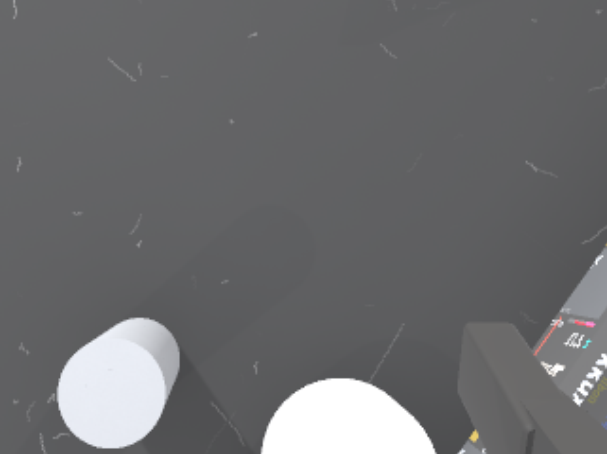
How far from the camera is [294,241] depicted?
233 millimetres

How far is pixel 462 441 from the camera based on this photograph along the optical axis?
236 millimetres

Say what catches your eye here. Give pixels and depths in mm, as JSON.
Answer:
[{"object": "cylinder", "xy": [120, 383], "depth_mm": 174}]

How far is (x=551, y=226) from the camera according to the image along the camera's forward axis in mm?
242

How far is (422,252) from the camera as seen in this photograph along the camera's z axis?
0.777 ft

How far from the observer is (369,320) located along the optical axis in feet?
0.77

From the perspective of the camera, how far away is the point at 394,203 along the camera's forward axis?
0.24 metres

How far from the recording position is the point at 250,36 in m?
0.23

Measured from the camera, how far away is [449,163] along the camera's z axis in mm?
239
